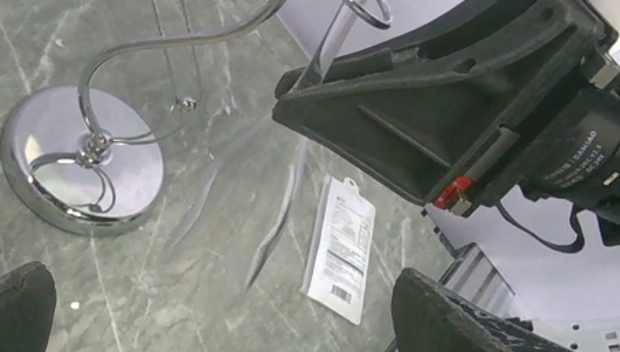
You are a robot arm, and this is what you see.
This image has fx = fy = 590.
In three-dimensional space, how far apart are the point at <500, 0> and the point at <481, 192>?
8.0 cm
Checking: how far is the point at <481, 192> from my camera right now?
26.4 cm
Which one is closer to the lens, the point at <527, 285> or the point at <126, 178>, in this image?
The point at <126, 178>
